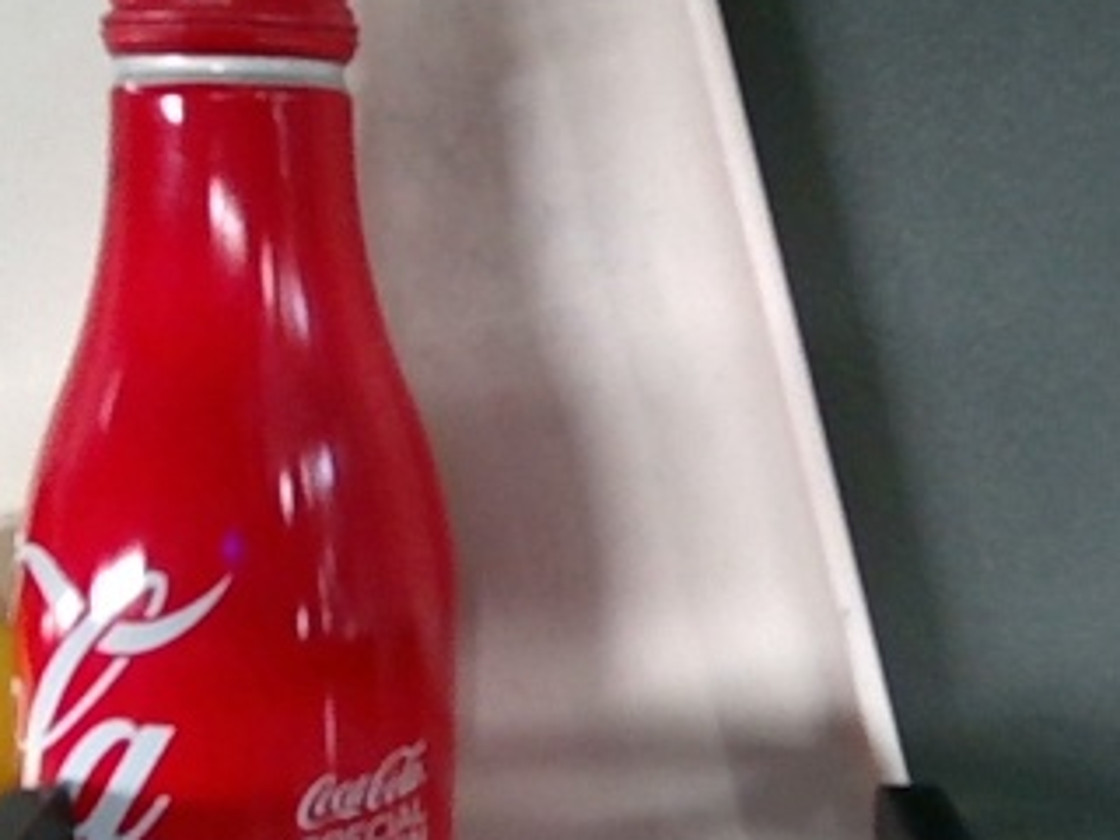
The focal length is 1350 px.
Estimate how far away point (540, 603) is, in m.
0.178
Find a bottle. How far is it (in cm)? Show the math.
Location: (232, 607)
Edges: (22, 538), (446, 538)
Apparent size = 446 - 22 = 424 px
True size ~ 4.6 cm
Depth = focal length * true size / apparent size = 1350 * 4.6 / 424 = 14.6 cm
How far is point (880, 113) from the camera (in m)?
0.162
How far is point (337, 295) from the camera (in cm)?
14.7
